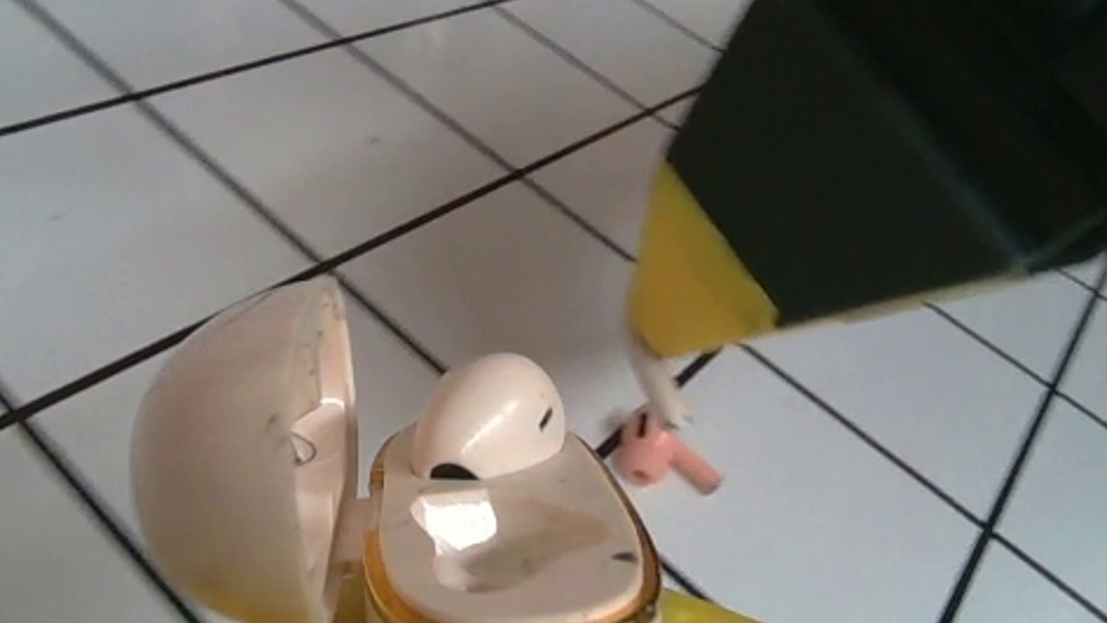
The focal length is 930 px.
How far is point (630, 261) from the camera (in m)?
0.34
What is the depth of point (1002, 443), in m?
0.32
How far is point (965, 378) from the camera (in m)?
0.34
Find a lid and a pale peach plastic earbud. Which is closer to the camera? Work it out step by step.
Lid: at (244, 429), depth ≈ 5.9 cm
Pale peach plastic earbud: at (651, 450), depth ≈ 25.9 cm
Compare the depths: 5.9 < 25.9
Answer: lid
